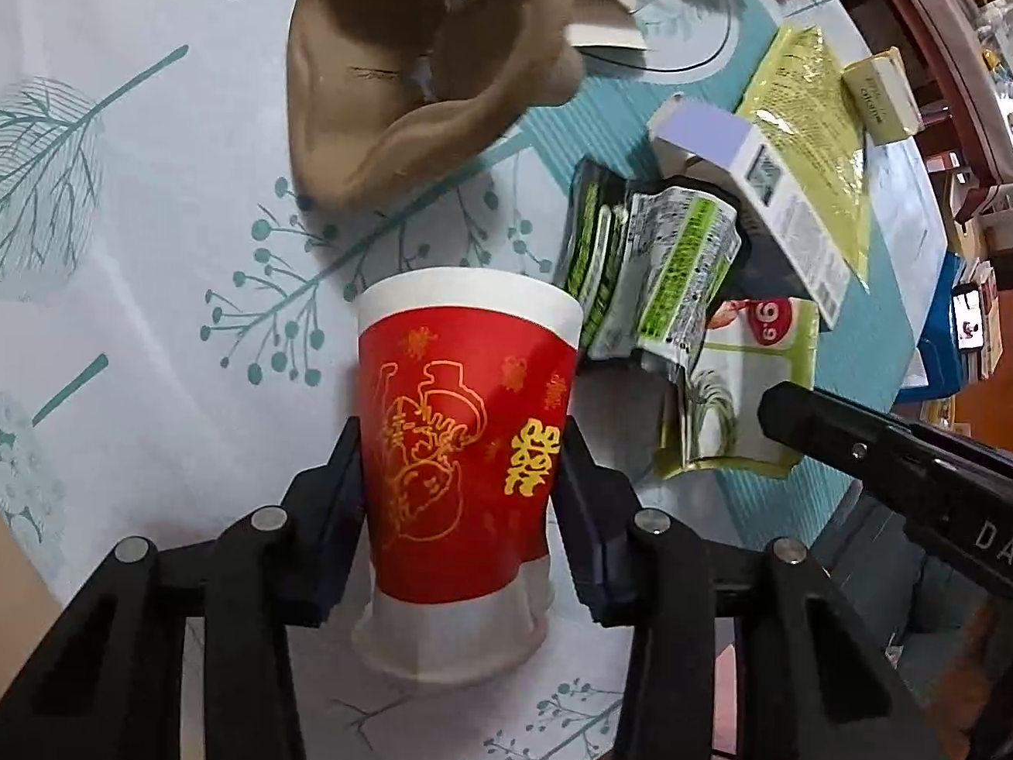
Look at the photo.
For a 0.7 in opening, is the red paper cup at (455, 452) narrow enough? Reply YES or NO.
NO
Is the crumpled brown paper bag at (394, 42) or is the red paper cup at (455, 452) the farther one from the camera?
the crumpled brown paper bag
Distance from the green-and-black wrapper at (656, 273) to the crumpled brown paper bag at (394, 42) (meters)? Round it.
about 0.11 m
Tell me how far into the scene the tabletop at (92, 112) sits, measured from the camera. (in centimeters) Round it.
about 12 cm
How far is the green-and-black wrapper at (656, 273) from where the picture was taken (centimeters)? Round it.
about 13 cm
